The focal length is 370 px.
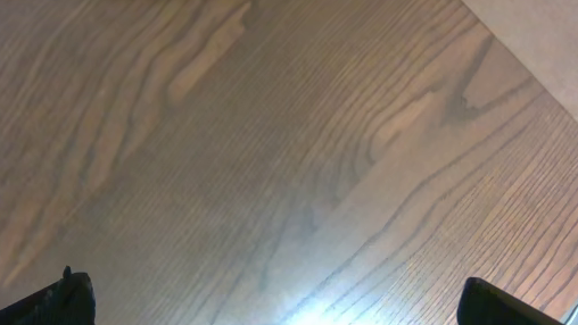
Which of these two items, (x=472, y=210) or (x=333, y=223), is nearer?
(x=333, y=223)

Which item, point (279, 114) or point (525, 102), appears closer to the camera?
point (279, 114)

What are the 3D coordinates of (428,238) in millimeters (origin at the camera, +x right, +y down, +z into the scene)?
(142, 77, 380)

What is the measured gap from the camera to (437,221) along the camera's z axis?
382 millimetres

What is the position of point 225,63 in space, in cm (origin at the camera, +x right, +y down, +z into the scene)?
(-6.0, -9.4, 34.9)

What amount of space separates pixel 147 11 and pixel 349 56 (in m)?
0.196

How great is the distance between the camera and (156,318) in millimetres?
336

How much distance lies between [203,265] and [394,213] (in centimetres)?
19.5

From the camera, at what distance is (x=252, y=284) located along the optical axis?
13.81 inches

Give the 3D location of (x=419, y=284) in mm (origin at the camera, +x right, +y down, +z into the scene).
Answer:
(133, 125, 378)

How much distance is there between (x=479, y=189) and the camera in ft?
1.278

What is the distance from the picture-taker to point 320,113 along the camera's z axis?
36.3 centimetres

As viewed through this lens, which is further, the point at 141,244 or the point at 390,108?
the point at 390,108

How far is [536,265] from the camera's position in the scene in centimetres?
40.0

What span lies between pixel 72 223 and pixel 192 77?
0.173 metres

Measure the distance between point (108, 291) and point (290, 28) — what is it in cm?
30.1

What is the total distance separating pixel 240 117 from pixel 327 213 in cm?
12.5

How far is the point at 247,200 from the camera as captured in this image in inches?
13.81

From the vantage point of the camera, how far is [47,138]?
323 mm

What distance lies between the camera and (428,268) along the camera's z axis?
0.380 metres

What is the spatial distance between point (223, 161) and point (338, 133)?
11.5 centimetres
